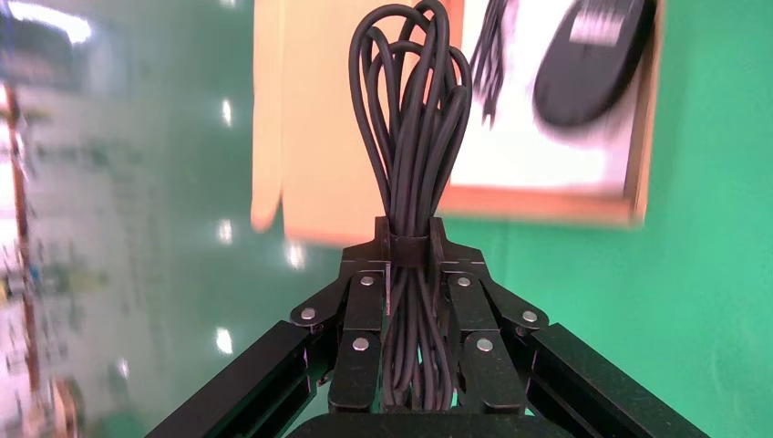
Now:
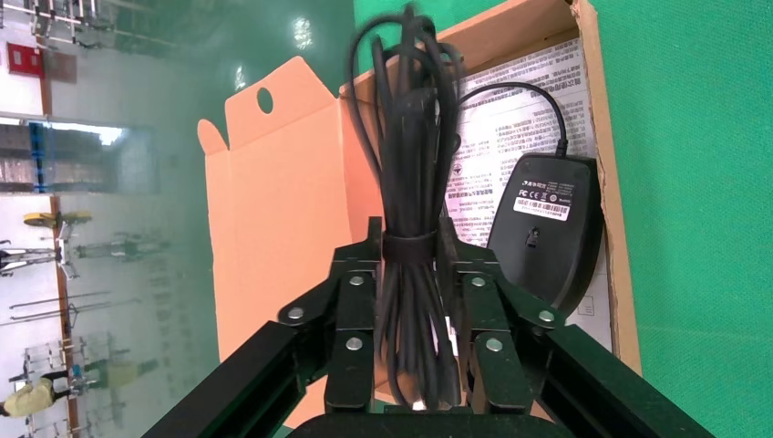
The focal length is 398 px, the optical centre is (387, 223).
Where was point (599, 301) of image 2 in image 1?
[625, 122]
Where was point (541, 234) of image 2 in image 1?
[589, 60]
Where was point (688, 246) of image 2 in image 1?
[709, 70]
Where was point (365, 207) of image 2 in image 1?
hidden
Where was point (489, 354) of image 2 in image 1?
on the gripper
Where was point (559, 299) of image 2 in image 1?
[597, 112]
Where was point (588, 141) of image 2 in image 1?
out of view
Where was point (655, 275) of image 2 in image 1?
[677, 96]
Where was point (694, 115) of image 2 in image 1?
out of view
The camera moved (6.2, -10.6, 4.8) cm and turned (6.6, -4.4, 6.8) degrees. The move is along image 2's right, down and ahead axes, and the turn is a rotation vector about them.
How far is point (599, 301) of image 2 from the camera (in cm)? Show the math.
Match in image 1: (625, 122)
Lens distortion: small
Without the rotation = (625, 122) rotated by (-6.6, 4.4, -6.8) degrees = (650, 136)
Parallax in y = 136 - 301 = -165 px
Pixels from centre = 136 - 223 = -87 px
Depth = (focal length · move down - pixels from centre · move ahead) / parallax = (398 · (-10.6) - (-87) · 4.8) / (-165) = (-4218.8 - (-417.6)) / (-165) = -3801.2 / (-165) = 23.0 cm
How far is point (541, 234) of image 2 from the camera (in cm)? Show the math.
Match in image 1: (589, 60)
Lens distortion: small
Without the rotation = (589, 60) rotated by (-6.6, 4.4, -6.8) degrees = (601, 82)
Parallax in y = 82 - 234 = -152 px
Pixels from centre = 82 - 223 = -141 px
Depth = (focal length · move down - pixels from centre · move ahead) / parallax = (398 · (-10.6) - (-141) · 4.8) / (-152) = (-4218.8 - (-676.8)) / (-152) = -3542 / (-152) = 23.3 cm
